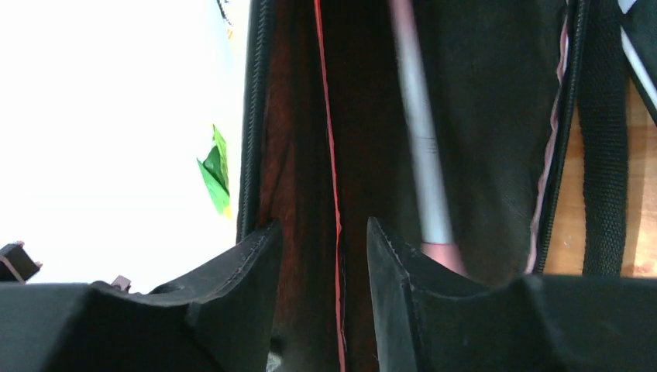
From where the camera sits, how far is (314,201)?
167mm

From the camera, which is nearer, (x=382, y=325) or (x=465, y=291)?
(x=465, y=291)

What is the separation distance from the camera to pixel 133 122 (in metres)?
0.618

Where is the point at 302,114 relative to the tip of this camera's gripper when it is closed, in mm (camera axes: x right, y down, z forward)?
(-4, -49, 0)

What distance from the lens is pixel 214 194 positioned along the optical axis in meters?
0.580

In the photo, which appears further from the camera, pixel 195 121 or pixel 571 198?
pixel 195 121

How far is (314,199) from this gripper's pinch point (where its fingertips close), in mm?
20

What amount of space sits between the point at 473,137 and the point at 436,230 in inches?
2.23

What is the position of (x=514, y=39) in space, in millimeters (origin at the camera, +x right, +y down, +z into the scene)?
(89, -68, 155)

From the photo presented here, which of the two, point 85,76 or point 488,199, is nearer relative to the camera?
point 488,199

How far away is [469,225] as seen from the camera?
0.624ft

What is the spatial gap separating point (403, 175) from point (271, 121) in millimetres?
92

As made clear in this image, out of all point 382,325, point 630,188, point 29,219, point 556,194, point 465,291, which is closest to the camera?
point 465,291

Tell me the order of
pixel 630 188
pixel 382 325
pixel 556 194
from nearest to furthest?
1. pixel 382 325
2. pixel 630 188
3. pixel 556 194

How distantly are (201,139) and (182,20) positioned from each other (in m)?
0.233

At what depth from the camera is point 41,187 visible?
1.846ft

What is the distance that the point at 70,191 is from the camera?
58.1 cm

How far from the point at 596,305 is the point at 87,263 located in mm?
744

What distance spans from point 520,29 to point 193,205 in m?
0.647

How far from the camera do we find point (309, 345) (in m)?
0.170

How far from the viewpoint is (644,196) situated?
0.472 ft

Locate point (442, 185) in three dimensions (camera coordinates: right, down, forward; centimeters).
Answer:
(6.7, 0.1, 18.9)

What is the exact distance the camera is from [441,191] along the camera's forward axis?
19.0cm

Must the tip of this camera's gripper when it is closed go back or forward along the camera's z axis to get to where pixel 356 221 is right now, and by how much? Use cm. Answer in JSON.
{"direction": "forward", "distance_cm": 3.9}

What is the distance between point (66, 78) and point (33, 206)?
8.90 inches

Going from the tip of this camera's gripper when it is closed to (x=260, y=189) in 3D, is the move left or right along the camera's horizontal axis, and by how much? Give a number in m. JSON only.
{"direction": "left", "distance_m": 0.019}

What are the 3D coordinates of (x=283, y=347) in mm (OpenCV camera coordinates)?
(-19, 76, 154)
